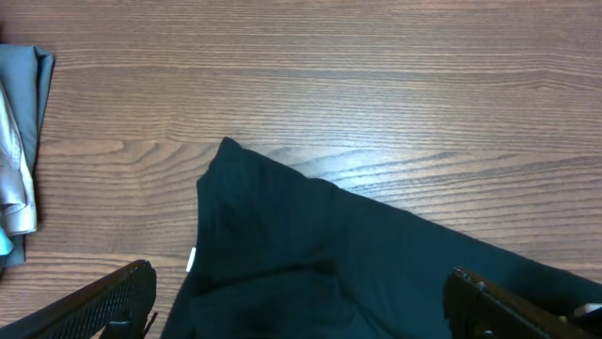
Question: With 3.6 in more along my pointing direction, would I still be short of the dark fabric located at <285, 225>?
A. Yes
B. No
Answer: A

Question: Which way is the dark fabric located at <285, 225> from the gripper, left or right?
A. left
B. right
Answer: A

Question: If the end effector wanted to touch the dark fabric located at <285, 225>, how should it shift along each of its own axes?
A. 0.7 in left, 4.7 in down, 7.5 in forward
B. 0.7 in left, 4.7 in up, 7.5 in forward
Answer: A

